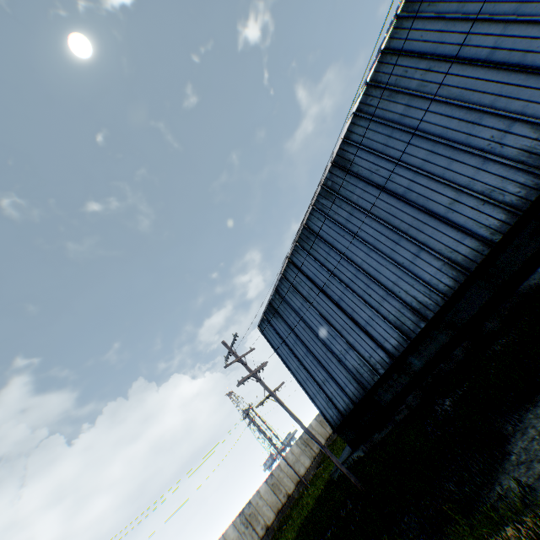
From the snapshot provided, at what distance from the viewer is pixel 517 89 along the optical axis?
10.2 meters

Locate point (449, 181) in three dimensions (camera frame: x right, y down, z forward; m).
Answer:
(8.04, -3.95, 12.10)

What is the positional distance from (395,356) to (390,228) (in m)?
6.87

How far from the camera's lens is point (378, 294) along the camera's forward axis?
49.3 ft

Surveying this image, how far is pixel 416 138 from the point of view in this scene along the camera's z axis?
512 inches

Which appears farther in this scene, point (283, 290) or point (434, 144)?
point (283, 290)

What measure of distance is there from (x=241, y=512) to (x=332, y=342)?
22.1 meters

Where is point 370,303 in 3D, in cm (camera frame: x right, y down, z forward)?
(575, 190, 1540)

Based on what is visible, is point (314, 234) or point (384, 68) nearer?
point (384, 68)

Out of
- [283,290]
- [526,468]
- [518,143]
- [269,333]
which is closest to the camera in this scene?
[526,468]

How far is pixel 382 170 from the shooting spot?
1437cm

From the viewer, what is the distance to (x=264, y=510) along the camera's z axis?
2727 centimetres

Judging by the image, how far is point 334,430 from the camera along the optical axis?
17.7 metres

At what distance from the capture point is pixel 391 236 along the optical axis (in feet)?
46.8

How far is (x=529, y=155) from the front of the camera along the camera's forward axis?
10102 mm

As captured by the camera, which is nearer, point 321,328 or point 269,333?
point 321,328

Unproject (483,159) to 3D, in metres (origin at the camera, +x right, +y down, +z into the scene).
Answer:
(8.80, -4.58, 11.15)

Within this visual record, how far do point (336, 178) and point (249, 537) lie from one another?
106 feet

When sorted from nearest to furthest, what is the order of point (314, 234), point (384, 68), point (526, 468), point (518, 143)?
1. point (526, 468)
2. point (518, 143)
3. point (384, 68)
4. point (314, 234)

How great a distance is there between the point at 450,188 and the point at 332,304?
8.89 m

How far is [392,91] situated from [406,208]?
6008 mm

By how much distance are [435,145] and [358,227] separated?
17.2 feet

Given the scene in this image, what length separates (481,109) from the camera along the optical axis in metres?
11.0
